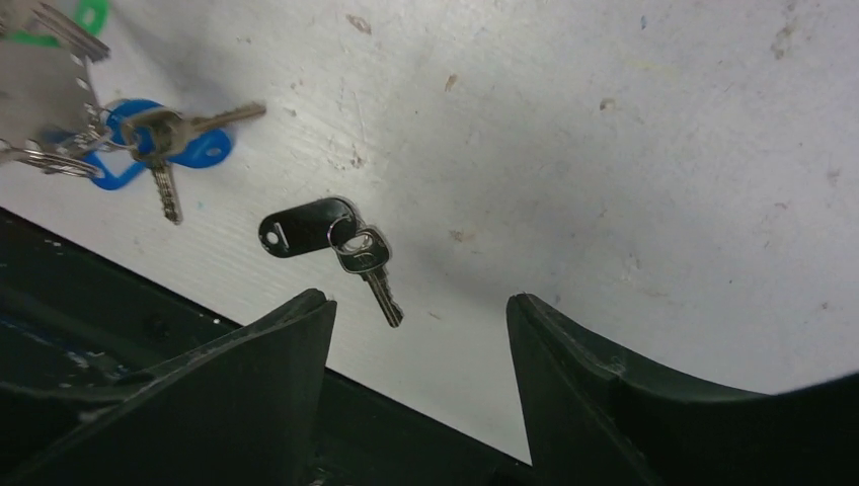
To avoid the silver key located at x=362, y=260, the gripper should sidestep right.
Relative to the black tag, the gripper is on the right.
